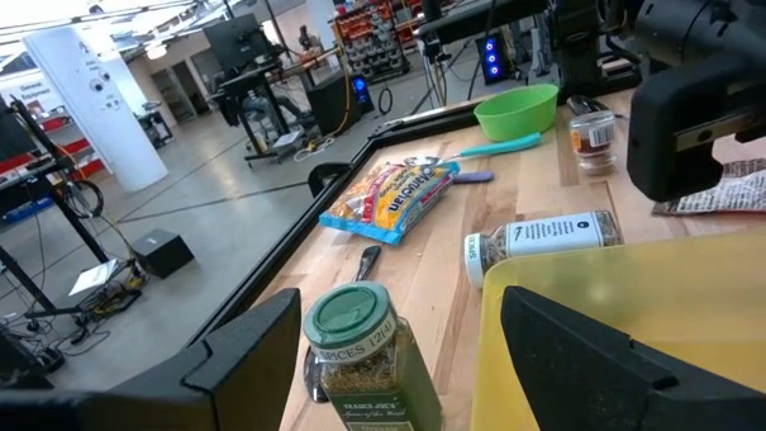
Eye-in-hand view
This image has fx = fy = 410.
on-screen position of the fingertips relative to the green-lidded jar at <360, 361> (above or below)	above
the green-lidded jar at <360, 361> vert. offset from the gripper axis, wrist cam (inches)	down: 2.9
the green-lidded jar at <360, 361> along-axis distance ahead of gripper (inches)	2.8
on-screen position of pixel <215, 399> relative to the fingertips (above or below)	below
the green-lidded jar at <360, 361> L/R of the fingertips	left
